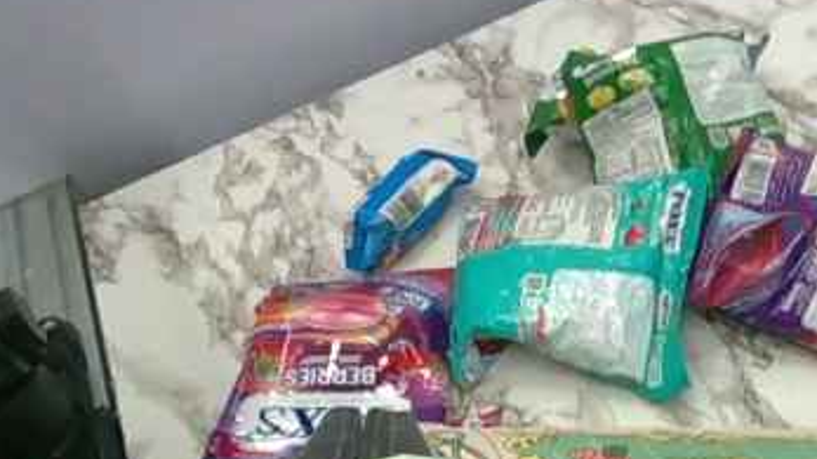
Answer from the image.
**Question:** Identify whether the teal packet @ [575, 276] is left or right of the gripper in the image.
**Answer:** Right.

**Question:** How much farther forward along the tool axis is the teal packet @ [575, 276] than the fingertips? A rough figure will do.
**Answer:** 26 cm.

